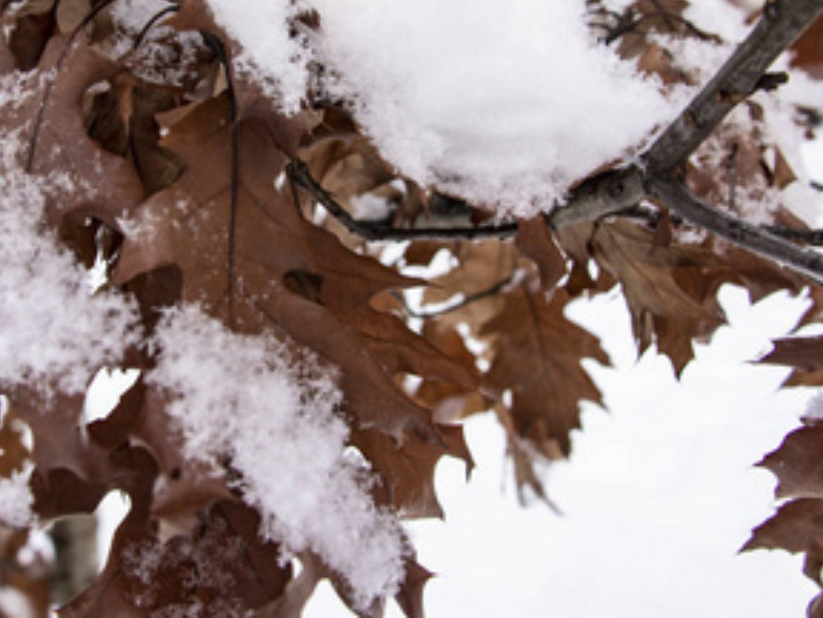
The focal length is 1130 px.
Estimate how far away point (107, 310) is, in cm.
34.0
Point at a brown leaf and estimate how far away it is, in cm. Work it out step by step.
Location: (258, 253)
Edges: (164, 138), (424, 433)
Apparent size = sqrt((424 - 164)^2 + (433 - 138)^2) = 393 px
Actual size: about 12.2 cm
Depth = focal length * actual size / apparent size = 1130 * 12.2 / 393 = 35.1 cm
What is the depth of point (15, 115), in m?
0.364
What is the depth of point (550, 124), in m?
0.394
